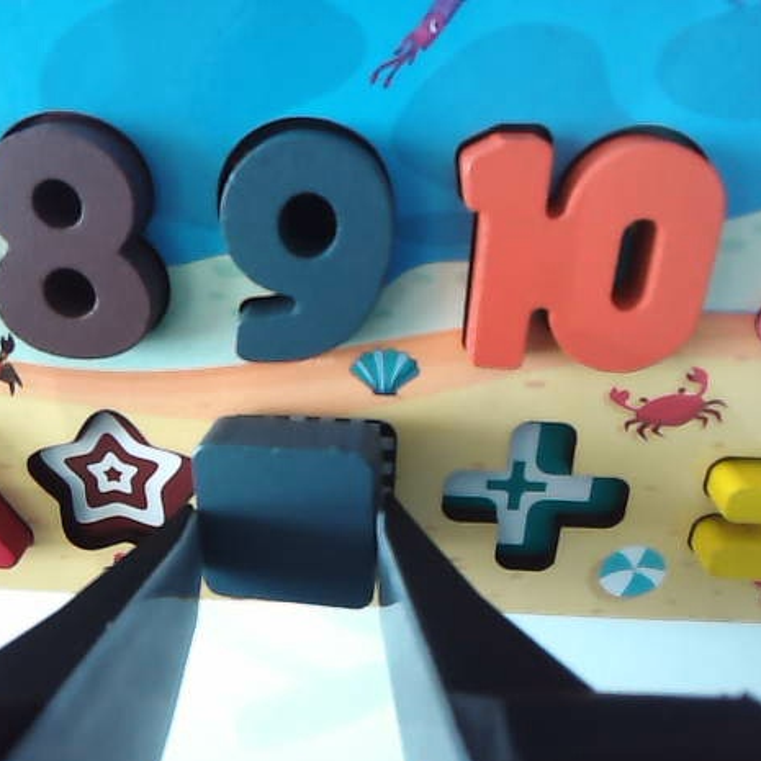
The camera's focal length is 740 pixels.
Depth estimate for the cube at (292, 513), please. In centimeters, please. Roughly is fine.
12 centimeters
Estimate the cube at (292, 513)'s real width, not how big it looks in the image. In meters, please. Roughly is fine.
0.03 meters
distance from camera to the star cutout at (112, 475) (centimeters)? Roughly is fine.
15 centimeters
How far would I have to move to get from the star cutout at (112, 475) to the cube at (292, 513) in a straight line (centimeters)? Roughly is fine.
5 centimeters
